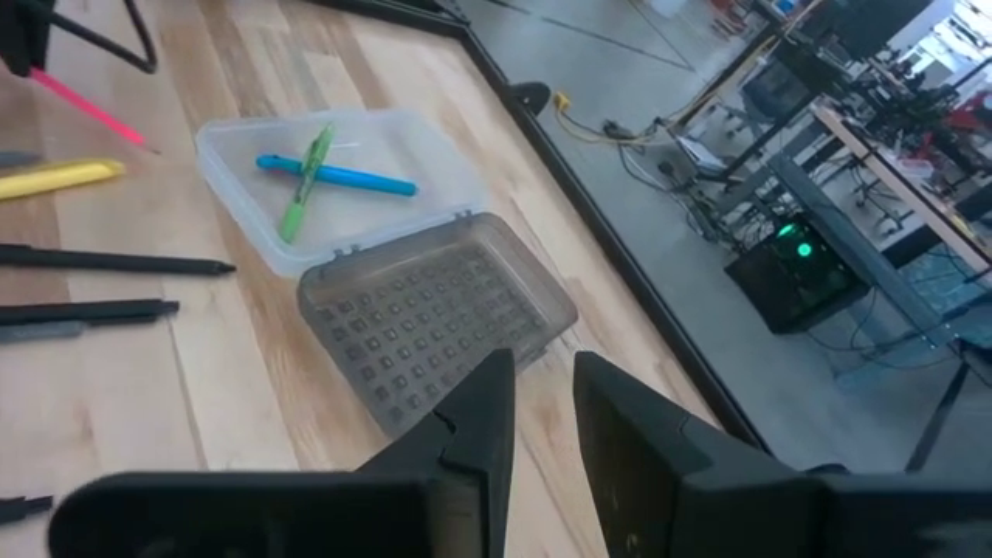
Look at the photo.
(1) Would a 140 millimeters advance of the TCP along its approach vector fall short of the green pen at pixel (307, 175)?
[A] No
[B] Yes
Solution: [B]
